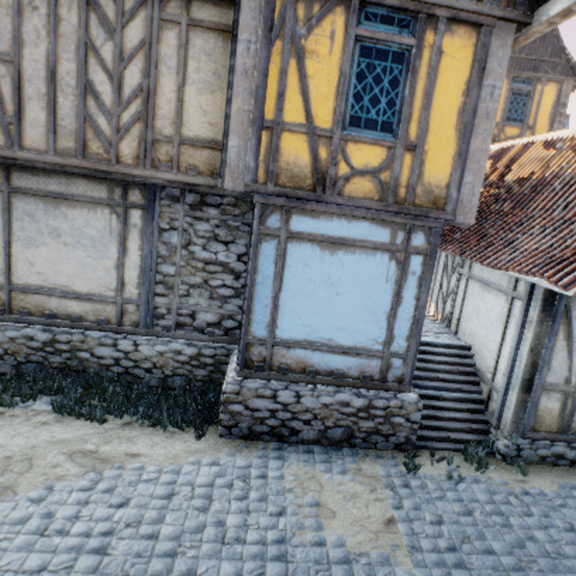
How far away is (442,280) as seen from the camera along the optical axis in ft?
37.4

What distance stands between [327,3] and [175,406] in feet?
22.8

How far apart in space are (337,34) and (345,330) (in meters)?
4.48

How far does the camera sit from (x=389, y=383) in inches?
301

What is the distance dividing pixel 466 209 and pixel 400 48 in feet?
8.62

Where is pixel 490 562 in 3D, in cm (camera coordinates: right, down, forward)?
(253, 342, 535)

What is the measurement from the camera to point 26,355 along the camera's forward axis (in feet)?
28.9

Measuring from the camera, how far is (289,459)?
23.3ft

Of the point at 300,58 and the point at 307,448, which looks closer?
the point at 300,58

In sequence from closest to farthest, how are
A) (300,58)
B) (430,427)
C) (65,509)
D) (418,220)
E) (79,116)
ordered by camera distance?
(65,509) → (300,58) → (418,220) → (79,116) → (430,427)

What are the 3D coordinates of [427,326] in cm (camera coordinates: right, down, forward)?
(344, 94, 1078)

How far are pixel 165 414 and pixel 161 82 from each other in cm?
538

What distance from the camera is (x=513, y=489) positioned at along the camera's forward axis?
6.89 meters

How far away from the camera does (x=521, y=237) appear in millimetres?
8273

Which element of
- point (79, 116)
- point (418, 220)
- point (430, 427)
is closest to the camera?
point (418, 220)

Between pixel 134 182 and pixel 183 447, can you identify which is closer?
pixel 183 447

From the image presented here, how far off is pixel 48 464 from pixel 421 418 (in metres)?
6.08

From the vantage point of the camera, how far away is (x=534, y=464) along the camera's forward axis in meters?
7.68

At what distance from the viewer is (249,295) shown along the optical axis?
726 centimetres

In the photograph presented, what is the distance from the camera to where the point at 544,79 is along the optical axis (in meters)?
17.5

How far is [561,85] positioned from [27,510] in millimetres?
21336

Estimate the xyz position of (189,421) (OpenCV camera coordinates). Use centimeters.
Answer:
(-163, 226, 767)

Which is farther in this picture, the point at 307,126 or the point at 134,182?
the point at 134,182
